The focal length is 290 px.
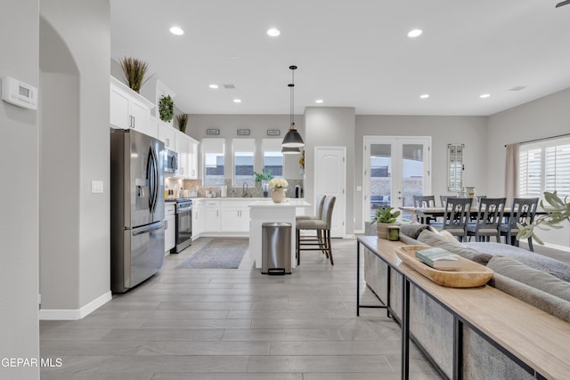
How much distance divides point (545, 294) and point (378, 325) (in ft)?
4.95

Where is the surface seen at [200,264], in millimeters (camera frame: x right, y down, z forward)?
(-1235, 1098, 4207)

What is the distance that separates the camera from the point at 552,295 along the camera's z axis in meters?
1.05

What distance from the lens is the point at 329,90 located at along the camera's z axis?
5.45m

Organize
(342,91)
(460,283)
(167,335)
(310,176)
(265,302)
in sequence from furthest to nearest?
(310,176)
(342,91)
(265,302)
(167,335)
(460,283)

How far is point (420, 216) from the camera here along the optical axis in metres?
4.72

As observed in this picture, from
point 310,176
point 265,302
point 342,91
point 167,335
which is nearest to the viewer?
point 167,335

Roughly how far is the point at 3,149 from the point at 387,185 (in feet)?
23.3

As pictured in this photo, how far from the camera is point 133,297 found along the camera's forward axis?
2.94m

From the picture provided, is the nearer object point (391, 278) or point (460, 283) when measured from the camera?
point (460, 283)

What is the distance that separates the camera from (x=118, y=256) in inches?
117

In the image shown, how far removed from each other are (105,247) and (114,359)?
126cm

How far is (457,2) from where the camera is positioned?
114 inches

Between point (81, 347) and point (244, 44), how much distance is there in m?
3.58

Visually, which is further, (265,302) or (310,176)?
(310,176)

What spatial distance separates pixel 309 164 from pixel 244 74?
2.59 meters

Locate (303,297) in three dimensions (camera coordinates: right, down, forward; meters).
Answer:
(0.19, 1.11, 2.95)

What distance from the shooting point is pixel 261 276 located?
366 centimetres

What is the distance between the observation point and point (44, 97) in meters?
2.46

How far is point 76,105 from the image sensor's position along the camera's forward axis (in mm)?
2475

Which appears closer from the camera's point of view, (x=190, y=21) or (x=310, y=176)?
(x=190, y=21)

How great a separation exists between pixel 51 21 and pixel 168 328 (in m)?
2.56

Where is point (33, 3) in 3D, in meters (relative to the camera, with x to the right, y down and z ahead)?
(-1.14, -0.85, 1.30)
